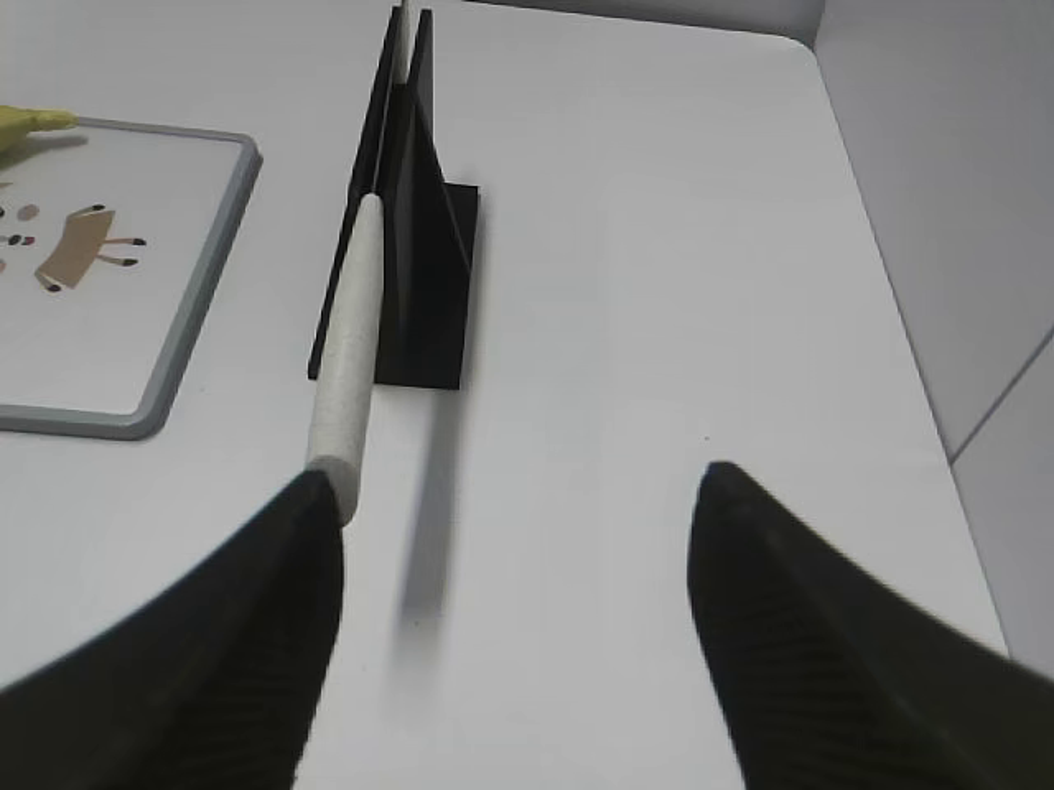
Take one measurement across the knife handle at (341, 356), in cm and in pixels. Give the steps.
Physical span ≈ 1.7 cm
Edges: (323, 354), (374, 361)
Span in the image = √((374 − 323)² + (361 − 354)²) = 51 px
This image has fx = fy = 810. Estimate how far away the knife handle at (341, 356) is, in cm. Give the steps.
Distance from the camera = focal length × physical span ÷ span in the image = 810 × 1.7 ÷ 51 = 27.0 cm
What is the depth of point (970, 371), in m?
0.411
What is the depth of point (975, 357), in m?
0.407
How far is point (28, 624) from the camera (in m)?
0.325
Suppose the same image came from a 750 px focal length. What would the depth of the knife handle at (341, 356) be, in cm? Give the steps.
Distance from the camera = focal length × physical span ÷ span in the image = 750 × 1.7 ÷ 51 = 25.0 cm
